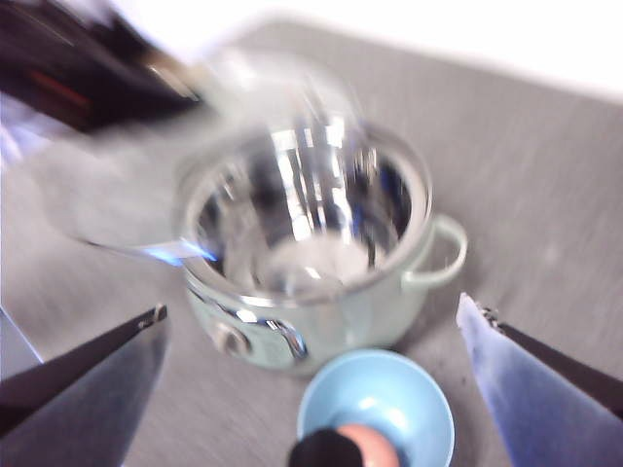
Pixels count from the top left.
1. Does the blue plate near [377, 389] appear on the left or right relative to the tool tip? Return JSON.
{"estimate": "right"}
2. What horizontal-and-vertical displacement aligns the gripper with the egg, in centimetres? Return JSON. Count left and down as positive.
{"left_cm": -4.1, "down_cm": 18.0}
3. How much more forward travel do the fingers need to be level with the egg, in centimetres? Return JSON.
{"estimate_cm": 11.6}
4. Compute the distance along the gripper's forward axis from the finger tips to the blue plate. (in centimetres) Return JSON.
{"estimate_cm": 19.7}
